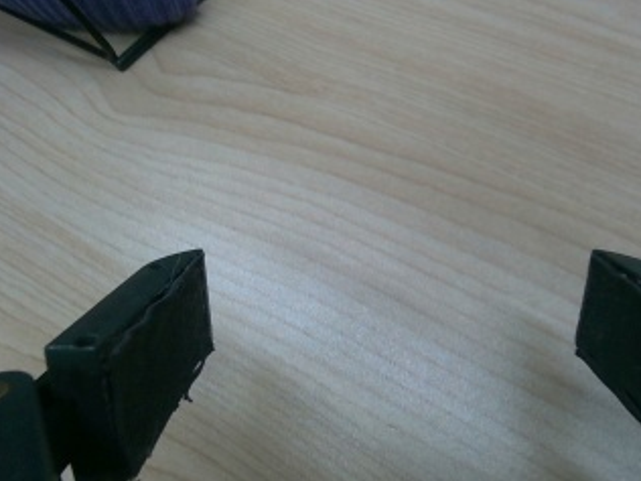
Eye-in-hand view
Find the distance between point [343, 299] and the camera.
The scene depth at point [343, 299] is 0.127 metres.

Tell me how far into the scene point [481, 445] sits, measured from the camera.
Looking through the camera, point [481, 445] is about 0.104 metres away.

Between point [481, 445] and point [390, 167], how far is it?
Going straight from point [390, 167] to point [481, 445] covers 0.087 metres.

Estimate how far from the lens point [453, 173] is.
The camera sees point [453, 173] at a depth of 0.141 metres.

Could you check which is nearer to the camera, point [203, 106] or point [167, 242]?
Between point [203, 106] and point [167, 242], the one more in the foreground is point [167, 242].

